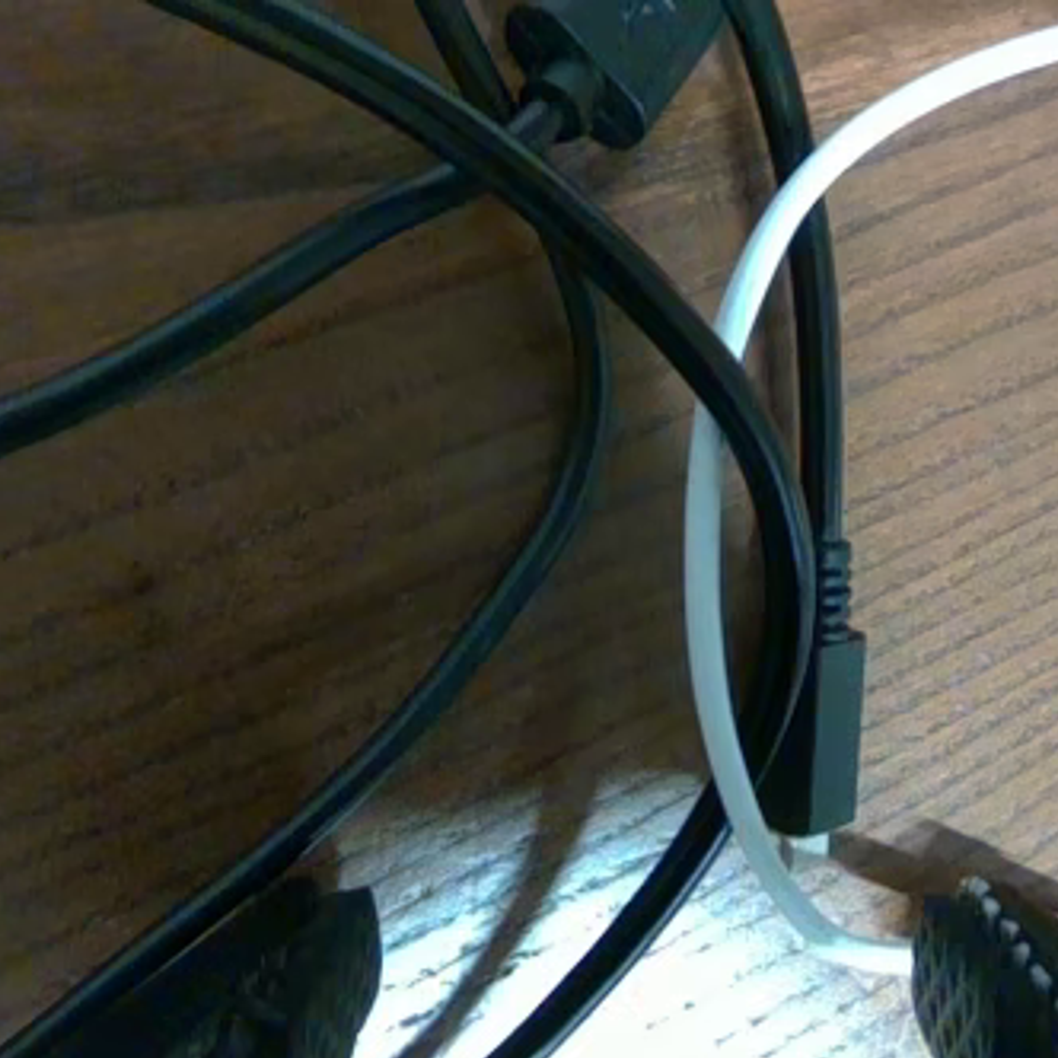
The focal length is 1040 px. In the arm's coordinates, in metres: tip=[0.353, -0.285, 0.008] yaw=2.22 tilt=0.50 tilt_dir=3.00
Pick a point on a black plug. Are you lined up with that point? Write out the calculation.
Black plug: pixel (632, 68)
Spot straight below the gripper: (590, 881)
Gap right in the picture ≈ 0.001 m
Gap up in the picture ≈ 0.079 m
Picture right, in the arm's axes = (cos(yaw), sin(yaw)) = (cos(2.22), sin(2.22)) = (-0.605, 0.797)
Picture up, in the arm's axes = (-sin(yaw), cos(yaw)) = (-0.797, -0.605)
Move = gap right × picture right + gap up × picture up = 0.001 × (-0.605, 0.797) + 0.079 × (-0.797, -0.605) = (-0.064, -0.047) m
Goal = tip + move = (0.353, -0.285) + (-0.064, -0.047) = (0.289, -0.332) m
Distance to move = √((-0.064)² + (-0.047)²) = 0.079 m
Lined up (within 0.02 m)? 0.079 ≥ 0.02, so no
